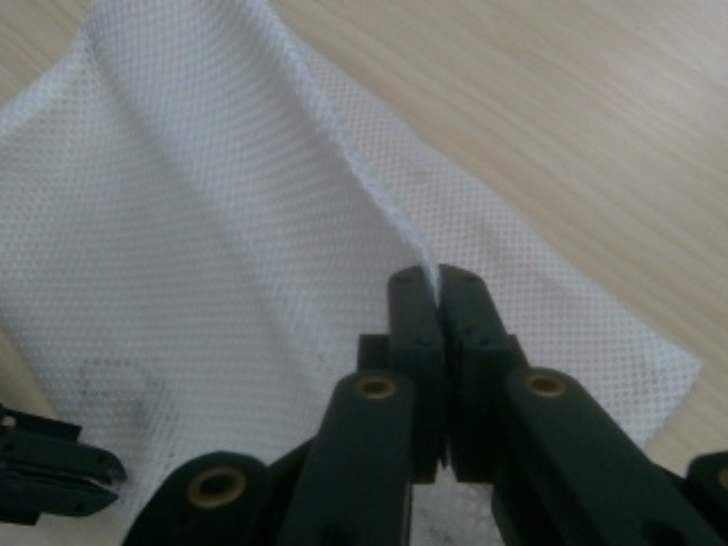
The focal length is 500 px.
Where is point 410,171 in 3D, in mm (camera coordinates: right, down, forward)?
(24, -50, 246)

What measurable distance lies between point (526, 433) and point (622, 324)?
18.1 centimetres

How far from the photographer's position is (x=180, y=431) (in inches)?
7.83

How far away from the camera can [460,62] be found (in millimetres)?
274

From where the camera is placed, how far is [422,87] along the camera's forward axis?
0.878ft

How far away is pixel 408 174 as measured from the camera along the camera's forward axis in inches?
9.65

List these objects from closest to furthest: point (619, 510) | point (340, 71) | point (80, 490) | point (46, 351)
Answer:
point (619, 510) < point (80, 490) < point (46, 351) < point (340, 71)

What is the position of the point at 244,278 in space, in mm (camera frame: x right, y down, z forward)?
(-45, 2, 190)

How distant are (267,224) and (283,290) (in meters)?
0.025

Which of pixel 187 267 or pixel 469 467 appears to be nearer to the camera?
pixel 469 467

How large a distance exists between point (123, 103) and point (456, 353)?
0.678ft

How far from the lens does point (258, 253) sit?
0.607 ft

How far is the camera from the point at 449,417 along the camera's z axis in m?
0.082

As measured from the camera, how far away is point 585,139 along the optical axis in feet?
0.832

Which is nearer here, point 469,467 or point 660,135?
point 469,467

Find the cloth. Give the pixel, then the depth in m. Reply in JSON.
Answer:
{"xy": [187, 228], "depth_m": 0.207}

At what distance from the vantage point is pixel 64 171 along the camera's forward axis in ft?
0.760

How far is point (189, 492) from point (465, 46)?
281mm
